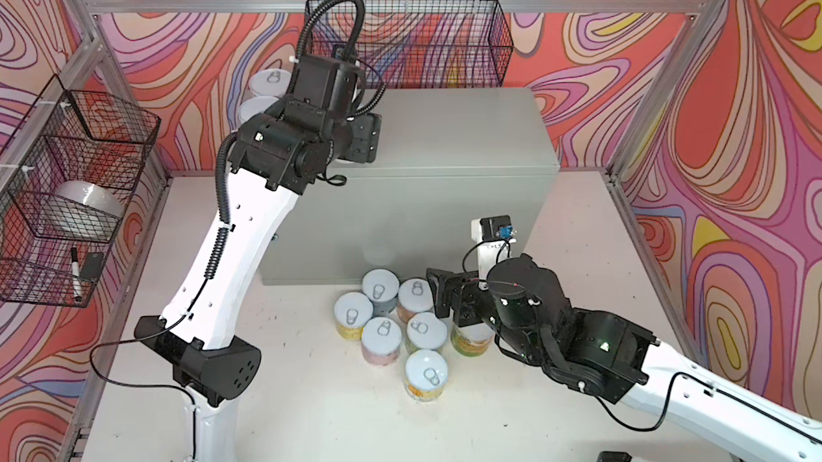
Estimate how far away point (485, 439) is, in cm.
82.7
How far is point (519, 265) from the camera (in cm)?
52.1
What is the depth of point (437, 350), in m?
0.868
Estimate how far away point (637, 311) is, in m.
0.991
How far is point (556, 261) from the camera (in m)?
1.071
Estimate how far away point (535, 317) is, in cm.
50.2
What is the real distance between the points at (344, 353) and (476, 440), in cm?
28.1
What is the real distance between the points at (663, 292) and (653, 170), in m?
0.290
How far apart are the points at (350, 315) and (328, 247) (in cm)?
14.9
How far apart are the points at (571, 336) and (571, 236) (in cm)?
65.1
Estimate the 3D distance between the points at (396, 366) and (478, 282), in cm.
37.2
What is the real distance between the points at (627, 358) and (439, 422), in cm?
44.3
